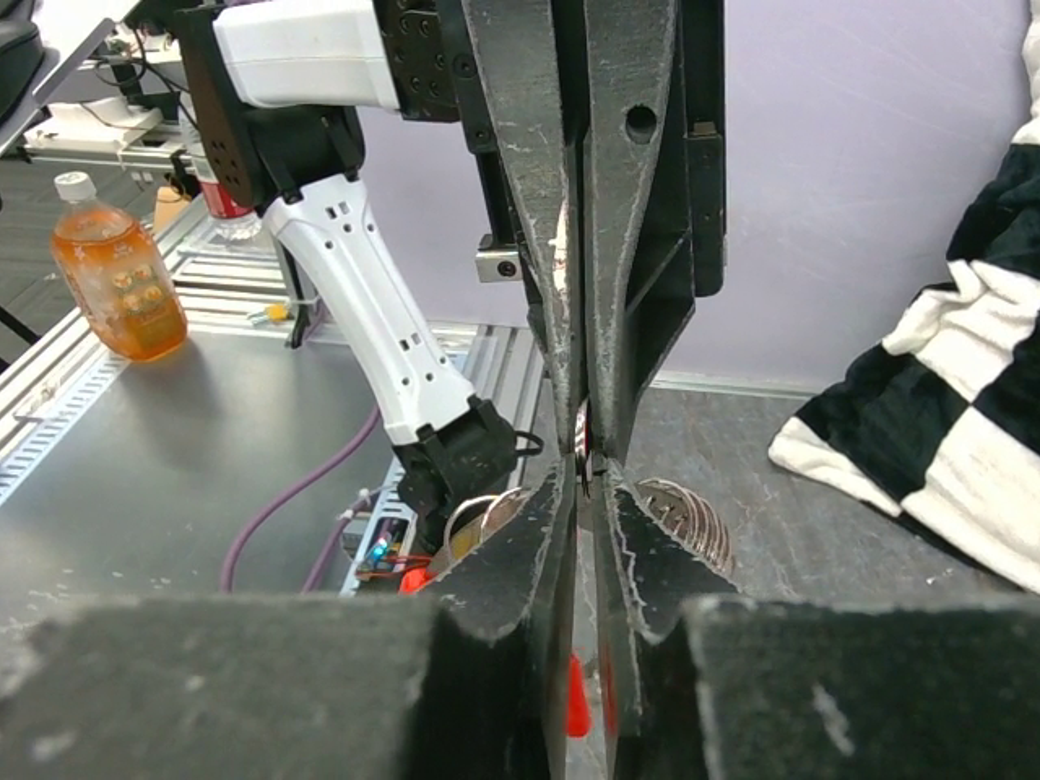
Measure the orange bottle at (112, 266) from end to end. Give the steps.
Actual span ≈ 20.3 cm
Opposite edges: (66, 174), (157, 356)
Span in pixels = √((157 - 66)² + (356 - 174)²) = 203 px
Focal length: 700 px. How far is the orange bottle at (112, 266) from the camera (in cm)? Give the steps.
Depth = focal length · actual span / span in pixels = 700 · 20.3 / 203 = 70.0 cm
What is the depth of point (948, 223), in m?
0.731
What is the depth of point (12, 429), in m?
0.705
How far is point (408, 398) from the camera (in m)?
0.512
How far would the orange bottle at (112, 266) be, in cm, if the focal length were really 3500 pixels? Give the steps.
Depth = focal length · actual span / span in pixels = 3500 · 20.3 / 203 = 350.0 cm
